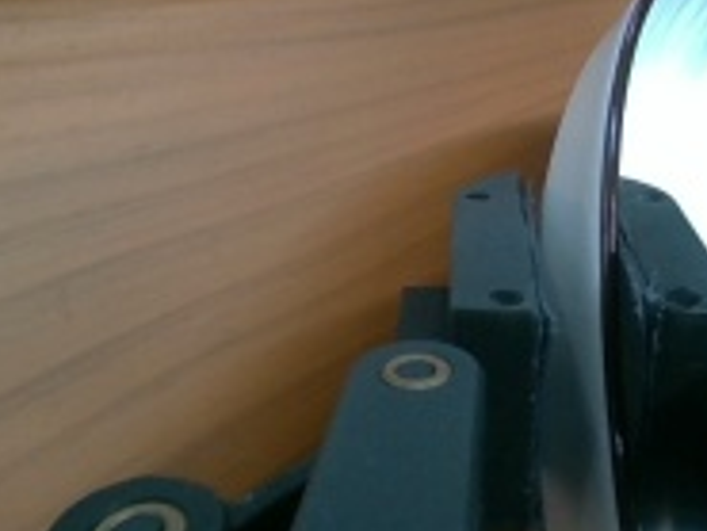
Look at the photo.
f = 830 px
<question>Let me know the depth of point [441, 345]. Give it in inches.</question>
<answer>3.1</answer>
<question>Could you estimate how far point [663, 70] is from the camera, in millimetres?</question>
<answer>159</answer>
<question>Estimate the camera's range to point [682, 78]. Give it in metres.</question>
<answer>0.163</answer>
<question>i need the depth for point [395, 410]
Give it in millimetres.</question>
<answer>70</answer>
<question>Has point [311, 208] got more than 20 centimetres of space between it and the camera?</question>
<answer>no</answer>
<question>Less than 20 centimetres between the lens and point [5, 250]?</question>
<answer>yes</answer>
